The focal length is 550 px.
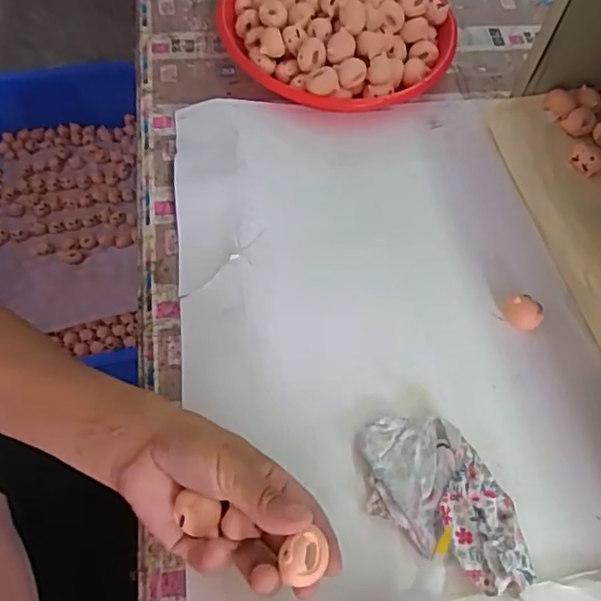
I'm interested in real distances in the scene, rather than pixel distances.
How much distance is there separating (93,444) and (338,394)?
16.7cm

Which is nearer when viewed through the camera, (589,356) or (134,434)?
(134,434)

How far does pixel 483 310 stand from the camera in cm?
45.6

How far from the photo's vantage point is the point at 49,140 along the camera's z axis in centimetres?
119.4

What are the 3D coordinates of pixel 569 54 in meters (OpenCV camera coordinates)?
(0.248, -0.226, 0.493)

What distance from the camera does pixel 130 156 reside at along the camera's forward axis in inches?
45.71

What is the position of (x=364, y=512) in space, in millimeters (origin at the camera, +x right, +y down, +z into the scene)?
(44, 145, 380)

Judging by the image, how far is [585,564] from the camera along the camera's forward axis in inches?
14.35

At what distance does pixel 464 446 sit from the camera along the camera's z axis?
1.267 ft

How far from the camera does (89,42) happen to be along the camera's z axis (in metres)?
1.735

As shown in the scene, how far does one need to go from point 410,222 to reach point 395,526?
252mm

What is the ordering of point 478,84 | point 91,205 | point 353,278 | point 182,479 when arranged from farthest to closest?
point 91,205
point 478,84
point 353,278
point 182,479

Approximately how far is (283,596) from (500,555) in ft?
0.462

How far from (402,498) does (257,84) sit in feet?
1.293

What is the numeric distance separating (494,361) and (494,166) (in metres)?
0.189

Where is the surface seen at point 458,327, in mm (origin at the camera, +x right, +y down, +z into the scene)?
(130, 22, 450)

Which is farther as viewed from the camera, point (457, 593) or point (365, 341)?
point (365, 341)

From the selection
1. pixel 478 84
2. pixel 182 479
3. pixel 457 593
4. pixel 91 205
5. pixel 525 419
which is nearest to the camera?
pixel 182 479

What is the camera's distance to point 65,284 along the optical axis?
1073 millimetres

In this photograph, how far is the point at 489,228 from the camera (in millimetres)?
485

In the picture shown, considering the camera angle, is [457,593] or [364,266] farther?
[364,266]

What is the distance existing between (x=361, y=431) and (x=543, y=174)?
0.292 metres

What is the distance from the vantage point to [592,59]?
0.497 meters
